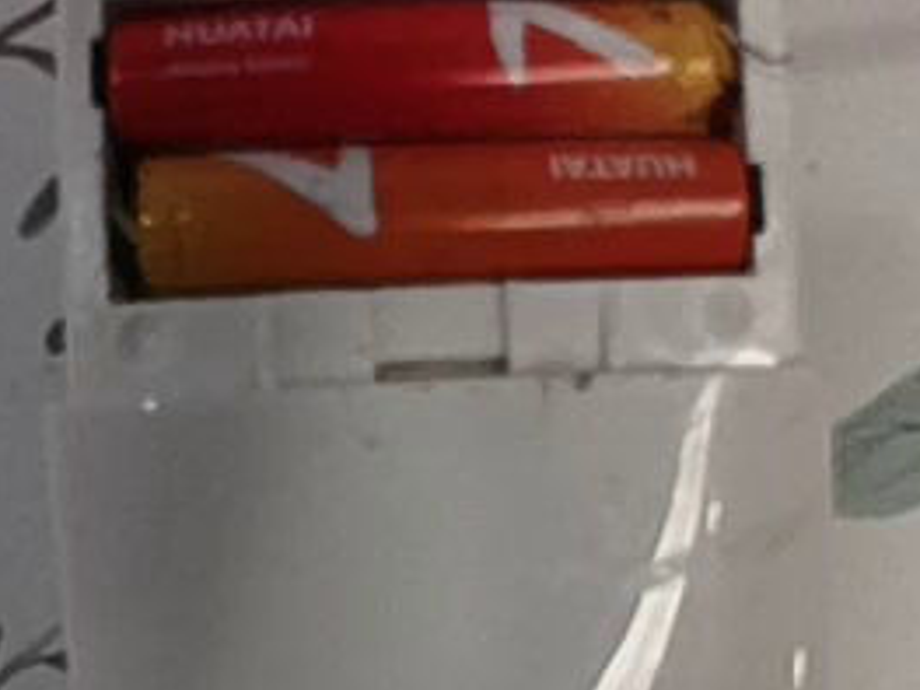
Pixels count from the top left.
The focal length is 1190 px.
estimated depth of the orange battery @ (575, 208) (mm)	79
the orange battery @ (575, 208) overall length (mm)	42
